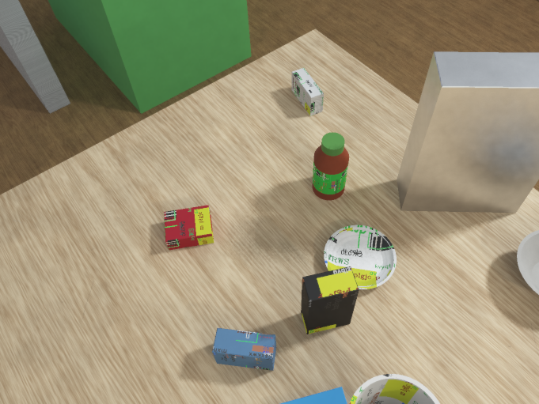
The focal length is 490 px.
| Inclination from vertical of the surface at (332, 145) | 89 degrees |
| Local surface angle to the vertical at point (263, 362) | 0 degrees |
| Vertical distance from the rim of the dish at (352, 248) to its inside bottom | 1.1 cm |
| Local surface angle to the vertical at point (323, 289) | 90 degrees |
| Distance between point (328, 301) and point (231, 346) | 12.0 cm |
